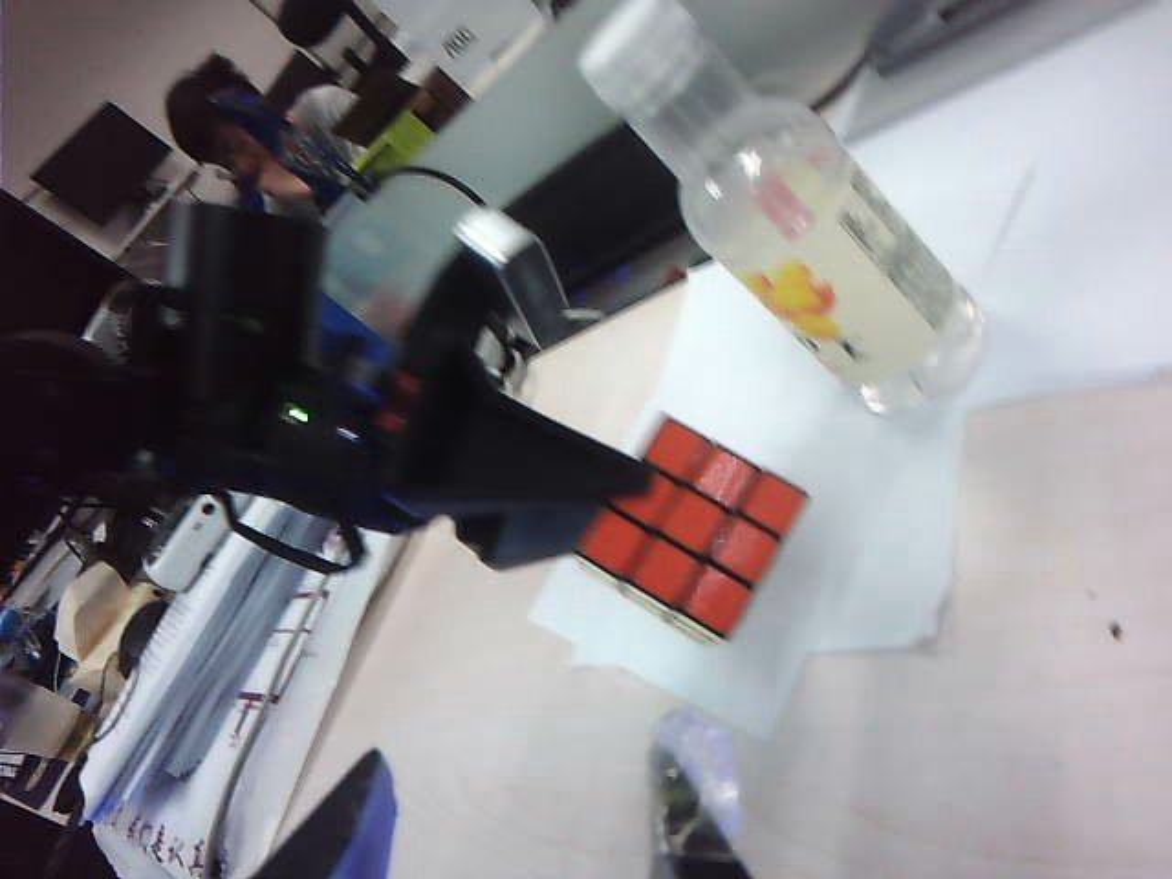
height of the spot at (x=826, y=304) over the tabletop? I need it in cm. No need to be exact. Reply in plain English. The spot at (x=826, y=304) is 7 cm above the tabletop.
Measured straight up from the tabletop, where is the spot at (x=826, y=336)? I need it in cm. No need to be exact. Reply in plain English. Measured up from the tabletop, the spot at (x=826, y=336) is at 6 cm.
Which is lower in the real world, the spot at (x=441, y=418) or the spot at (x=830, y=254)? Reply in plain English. The one that's lower is the spot at (x=830, y=254).
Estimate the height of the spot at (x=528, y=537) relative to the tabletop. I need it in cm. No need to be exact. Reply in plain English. The spot at (x=528, y=537) is 10 cm above the tabletop.
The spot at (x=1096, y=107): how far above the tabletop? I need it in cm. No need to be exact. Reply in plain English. Measured up from the tabletop, the spot at (x=1096, y=107) is at 0 cm.
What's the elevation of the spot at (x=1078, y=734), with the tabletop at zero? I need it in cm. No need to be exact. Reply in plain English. The spot at (x=1078, y=734) is 0 cm above the tabletop.
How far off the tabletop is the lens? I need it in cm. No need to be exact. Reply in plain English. The camera is 26 cm above the tabletop.
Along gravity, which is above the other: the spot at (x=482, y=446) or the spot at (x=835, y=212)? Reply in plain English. Of the spot at (x=482, y=446) and the spot at (x=835, y=212), the spot at (x=482, y=446) is higher.
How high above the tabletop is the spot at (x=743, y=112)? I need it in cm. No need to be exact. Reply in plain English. Measured up from the tabletop, the spot at (x=743, y=112) is at 15 cm.
